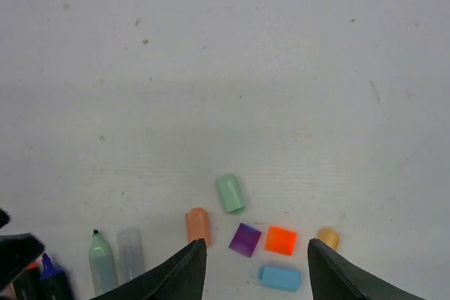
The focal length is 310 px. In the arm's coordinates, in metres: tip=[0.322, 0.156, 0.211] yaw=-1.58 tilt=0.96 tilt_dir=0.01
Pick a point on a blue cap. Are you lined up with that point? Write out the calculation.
Blue cap: pixel (50, 271)
Where the gripper would land if it went straight down: (264, 226)
Gap right in the picture: about -0.234 m
Gap up in the picture: about -0.048 m
Picture right, in the arm's axes = (cos(yaw), sin(yaw)) = (cos(-1.58), sin(-1.58)) = (-0.009, -1.000)
Picture up, in the arm's axes = (-sin(yaw), cos(yaw)) = (1.000, -0.009)
Move = gap right * picture right + gap up * picture up = -0.234 * (-0.009, -1.000) + (-0.048) * (1.000, -0.009) = (-0.046, 0.234) m
Target = tip + move = (0.322, 0.156) + (-0.046, 0.234) = (0.276, 0.390) m
Length of the move = sqrt((-0.046)^2 + 0.234^2) = 0.238 m
Lined up (within 0.02 m)? 0.238 >= 0.02, so no
